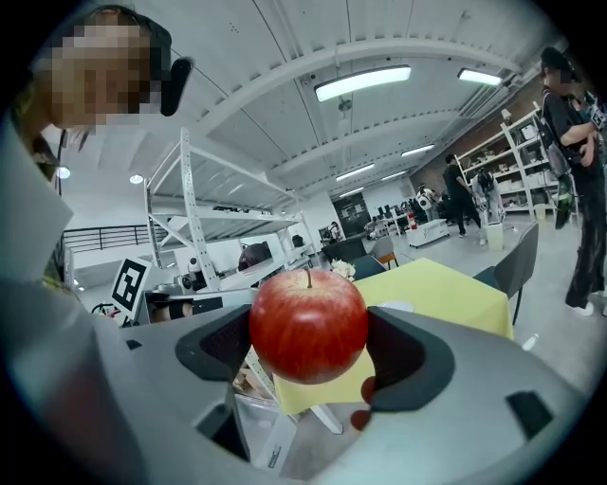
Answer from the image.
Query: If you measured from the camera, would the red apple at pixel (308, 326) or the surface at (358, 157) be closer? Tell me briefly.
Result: That's the red apple at pixel (308, 326).
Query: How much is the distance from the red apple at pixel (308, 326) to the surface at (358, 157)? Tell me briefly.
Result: Best guess: 485 cm.
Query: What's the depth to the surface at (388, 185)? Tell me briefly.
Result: That's 505 cm.
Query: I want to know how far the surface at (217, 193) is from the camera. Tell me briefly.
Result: Maybe 129 cm.
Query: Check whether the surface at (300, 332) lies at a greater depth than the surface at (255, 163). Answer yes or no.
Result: No.
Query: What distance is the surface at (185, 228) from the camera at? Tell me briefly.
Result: Depth: 73 cm.
